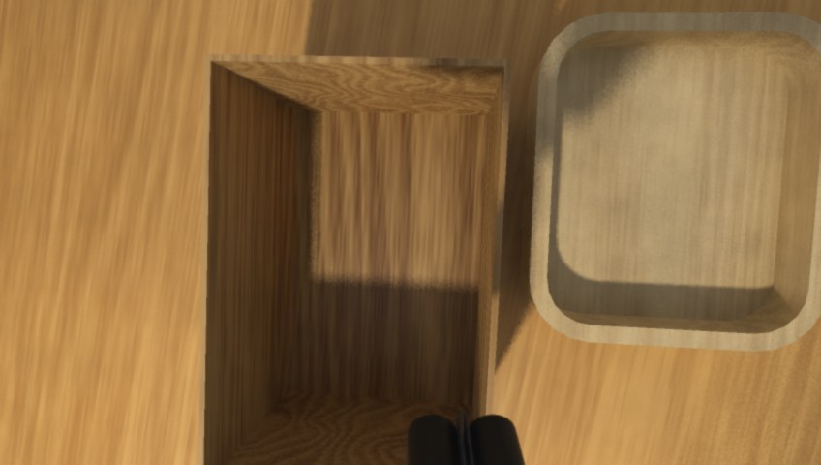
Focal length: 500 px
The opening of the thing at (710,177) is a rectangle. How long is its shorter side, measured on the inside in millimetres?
109
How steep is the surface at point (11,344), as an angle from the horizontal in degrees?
0
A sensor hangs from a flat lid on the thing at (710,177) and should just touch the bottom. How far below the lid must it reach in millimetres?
24
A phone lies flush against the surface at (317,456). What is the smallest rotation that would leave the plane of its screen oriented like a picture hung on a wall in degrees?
0
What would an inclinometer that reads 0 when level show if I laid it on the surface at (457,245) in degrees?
0
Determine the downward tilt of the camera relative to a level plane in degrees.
84
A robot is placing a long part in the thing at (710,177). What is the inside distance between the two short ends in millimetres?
127
